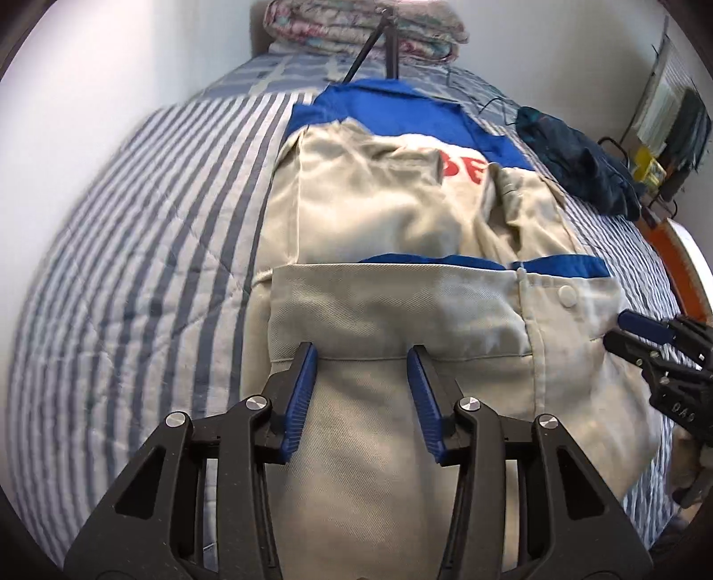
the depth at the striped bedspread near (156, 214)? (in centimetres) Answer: Close to 17.5 centimetres.
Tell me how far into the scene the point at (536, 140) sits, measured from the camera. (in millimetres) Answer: Roughly 353 millimetres from the viewpoint.
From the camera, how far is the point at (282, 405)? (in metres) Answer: The depth is 0.076 metres.
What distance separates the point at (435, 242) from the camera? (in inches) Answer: I'd estimate 5.8 inches.
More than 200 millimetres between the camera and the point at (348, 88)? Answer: yes
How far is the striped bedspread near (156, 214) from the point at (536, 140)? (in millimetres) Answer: Straight line: 538 millimetres.
